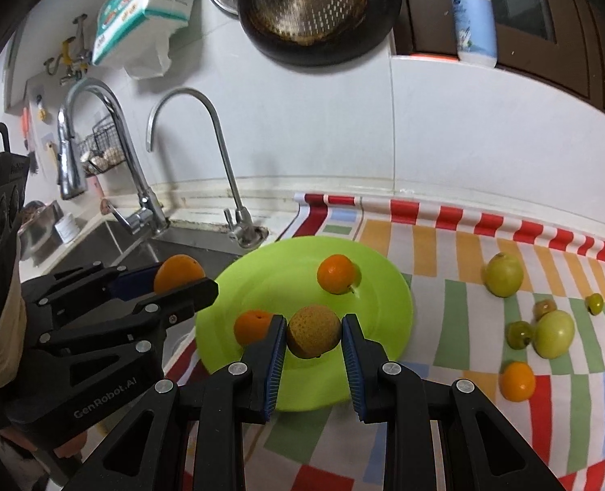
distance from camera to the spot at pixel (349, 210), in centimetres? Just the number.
38.9
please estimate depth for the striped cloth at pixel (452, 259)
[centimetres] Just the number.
28.0
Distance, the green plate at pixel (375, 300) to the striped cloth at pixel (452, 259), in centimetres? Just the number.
13.1
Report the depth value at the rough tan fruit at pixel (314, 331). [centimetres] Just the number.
10.8
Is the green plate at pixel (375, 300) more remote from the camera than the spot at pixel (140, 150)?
No
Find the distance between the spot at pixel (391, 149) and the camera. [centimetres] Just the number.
32.3
